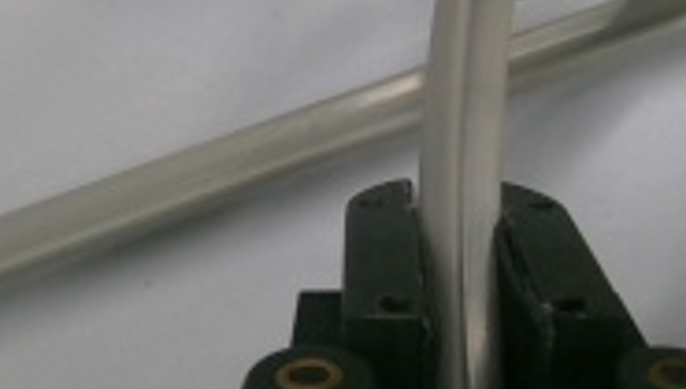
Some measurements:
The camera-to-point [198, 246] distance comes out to 14 cm.
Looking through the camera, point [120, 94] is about 15 cm away.
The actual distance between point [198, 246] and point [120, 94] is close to 3 cm.
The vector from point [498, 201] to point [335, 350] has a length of 3 cm.
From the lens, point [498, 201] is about 9 cm away.
